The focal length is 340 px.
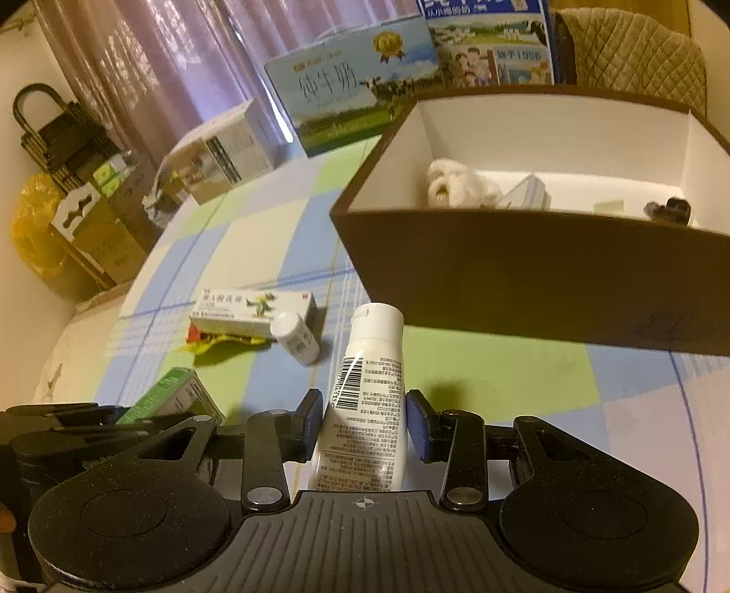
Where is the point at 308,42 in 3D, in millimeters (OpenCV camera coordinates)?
(-237, -1166, 1091)

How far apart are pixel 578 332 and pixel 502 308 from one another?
0.208 ft

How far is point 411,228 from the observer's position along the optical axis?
19.7 cm

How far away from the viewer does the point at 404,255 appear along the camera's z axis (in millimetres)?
219

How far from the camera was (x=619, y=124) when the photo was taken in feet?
0.83

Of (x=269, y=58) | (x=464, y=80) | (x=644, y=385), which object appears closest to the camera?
(x=644, y=385)

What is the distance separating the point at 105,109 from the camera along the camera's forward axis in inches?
47.96

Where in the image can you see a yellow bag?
(32, 227)

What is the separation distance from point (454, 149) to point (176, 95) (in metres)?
1.60

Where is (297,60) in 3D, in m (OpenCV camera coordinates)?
(-0.107, -0.414, 0.431)

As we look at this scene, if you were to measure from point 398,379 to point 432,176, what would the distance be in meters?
0.26

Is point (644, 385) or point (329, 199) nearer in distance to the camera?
point (644, 385)

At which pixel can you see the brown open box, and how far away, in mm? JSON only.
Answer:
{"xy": [524, 273], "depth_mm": 191}

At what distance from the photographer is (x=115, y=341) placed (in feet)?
1.46

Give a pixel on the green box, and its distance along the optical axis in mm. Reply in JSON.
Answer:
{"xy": [168, 397], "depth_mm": 213}

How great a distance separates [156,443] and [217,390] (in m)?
0.26

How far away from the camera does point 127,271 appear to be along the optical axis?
1132 millimetres

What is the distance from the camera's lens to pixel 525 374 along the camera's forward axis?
228mm

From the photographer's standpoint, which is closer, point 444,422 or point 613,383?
point 444,422

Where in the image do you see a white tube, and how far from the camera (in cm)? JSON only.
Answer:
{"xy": [372, 378], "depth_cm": 14.2}

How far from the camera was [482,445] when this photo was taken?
77 mm
